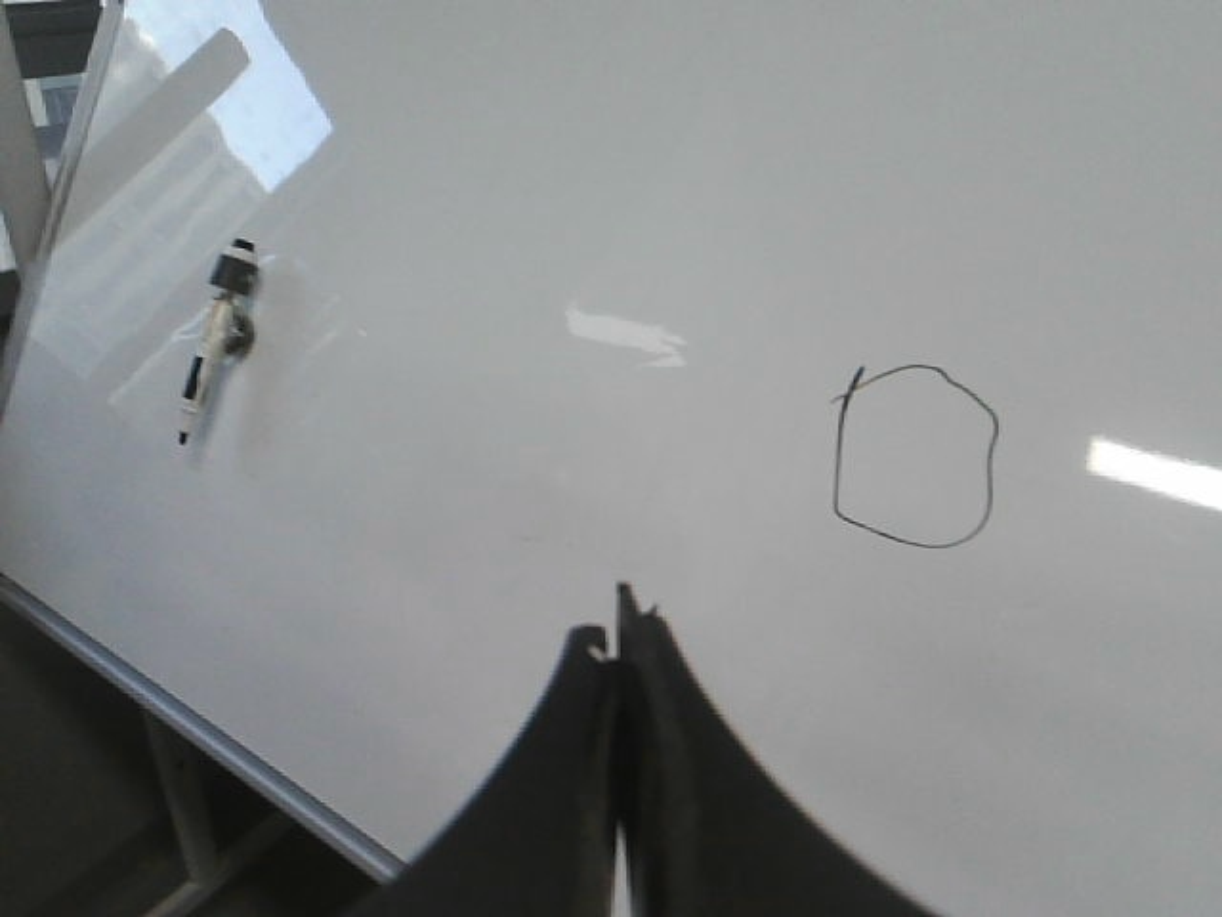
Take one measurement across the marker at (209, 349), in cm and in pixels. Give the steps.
Physical size ≈ 14.2 cm
Endpoints: (179, 439), (246, 240)
Apparent size = √((246 - 179)² + (439 - 240)²) = 210 px
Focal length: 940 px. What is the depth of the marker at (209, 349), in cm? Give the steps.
Distance from the camera = focal length × physical size / apparent size = 940 × 14.2 / 210 = 63.6 cm
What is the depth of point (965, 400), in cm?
39.5
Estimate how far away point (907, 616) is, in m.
0.400
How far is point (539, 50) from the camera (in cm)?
52.1
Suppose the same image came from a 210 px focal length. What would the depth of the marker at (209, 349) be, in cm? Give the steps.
Distance from the camera = focal length × physical size / apparent size = 210 × 14.2 / 210 = 14.2 cm
